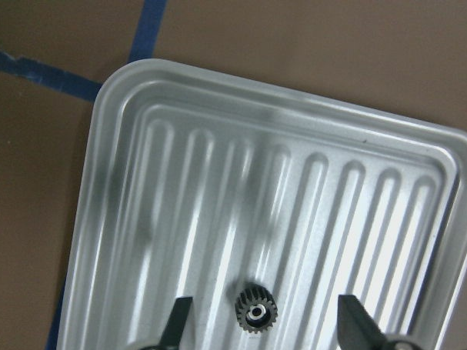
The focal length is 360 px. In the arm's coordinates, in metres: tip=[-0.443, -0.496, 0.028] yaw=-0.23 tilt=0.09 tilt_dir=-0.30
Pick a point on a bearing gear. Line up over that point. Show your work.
Bearing gear: pixel (256, 311)
Spot straight below the gripper: (257, 291)
Error right in the picture: about -0.001 m
Error up in the picture: about -0.013 m
Picture right, in the arm's axes = (cos(yaw), sin(yaw)) = (cos(-0.23), sin(-0.23)) = (0.974, -0.228)
Picture up, in the arm's axes = (-sin(yaw), cos(yaw)) = (0.228, 0.974)
Move = error right * picture right + error up * picture up = -0.001 * (0.974, -0.228) + (-0.013) * (0.228, 0.974) = (-0.004, -0.012) m
New position = tip + move = (-0.443, -0.496) + (-0.004, -0.012) = (-0.447, -0.508) m
Distance to move = sqrt((-0.004)^2 + (-0.012)^2) = 0.013 m
Lined up to begin with (within 0.02 m)? 0.013 < 0.02, so yes
